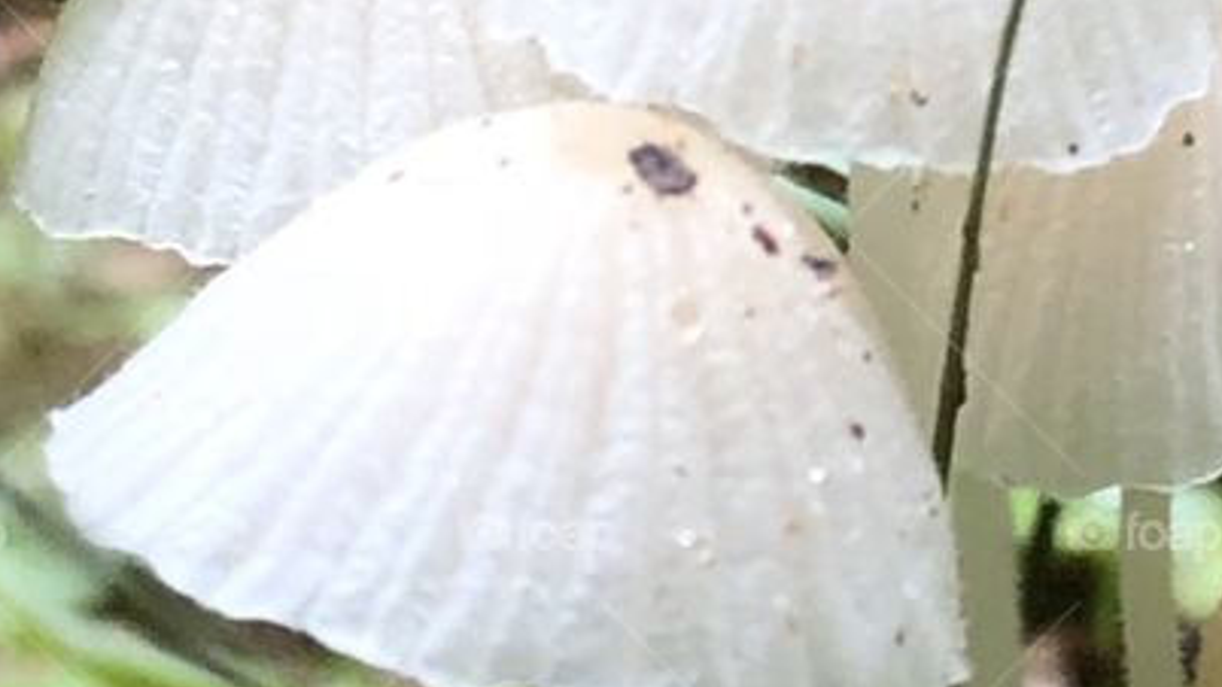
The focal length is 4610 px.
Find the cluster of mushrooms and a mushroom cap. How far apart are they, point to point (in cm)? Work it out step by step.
Cluster of mushrooms: pixel (782, 159), depth ~ 8.4 cm
Mushroom cap: pixel (542, 442), depth ~ 8.0 cm
Offset across the image ~ 0.6 cm
Depth offset = 8.4 - 8.0 = 0.4 cm
Total distance = sqrt(offset across the image**2 + depth offset**2) = sqrt(0.6**2 + 0.4**2) = 0.7 cm
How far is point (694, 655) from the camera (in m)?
0.079
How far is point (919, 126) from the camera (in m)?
0.083
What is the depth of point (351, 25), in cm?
9.0
